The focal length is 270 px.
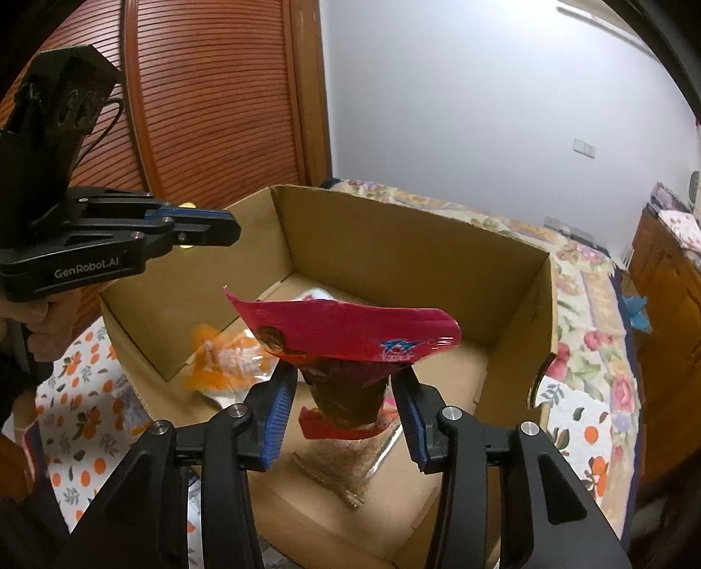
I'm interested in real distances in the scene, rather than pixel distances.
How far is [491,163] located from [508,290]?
1780 millimetres

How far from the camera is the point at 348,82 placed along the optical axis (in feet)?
5.333

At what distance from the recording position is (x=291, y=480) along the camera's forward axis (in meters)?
0.166

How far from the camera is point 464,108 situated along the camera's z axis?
1.352 m

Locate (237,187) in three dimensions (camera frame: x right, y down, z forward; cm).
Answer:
(-40.9, -39.5, 93.5)

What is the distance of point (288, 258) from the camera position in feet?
1.159

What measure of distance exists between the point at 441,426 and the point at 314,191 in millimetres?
257

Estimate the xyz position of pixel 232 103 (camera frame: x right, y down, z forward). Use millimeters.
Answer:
(-404, -682, 751)

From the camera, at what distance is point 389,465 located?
17.3 cm

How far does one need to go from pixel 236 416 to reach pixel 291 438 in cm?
15.2

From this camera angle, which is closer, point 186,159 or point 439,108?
point 186,159

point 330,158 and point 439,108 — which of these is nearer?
point 439,108

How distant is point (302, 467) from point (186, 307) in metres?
0.192

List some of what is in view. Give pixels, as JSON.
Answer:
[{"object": "pink snack packet", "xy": [346, 333]}]

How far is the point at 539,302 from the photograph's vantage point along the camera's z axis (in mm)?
151

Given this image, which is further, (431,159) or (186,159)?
(431,159)

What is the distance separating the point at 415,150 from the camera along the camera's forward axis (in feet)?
5.749

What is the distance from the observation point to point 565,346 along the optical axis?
0.522 meters
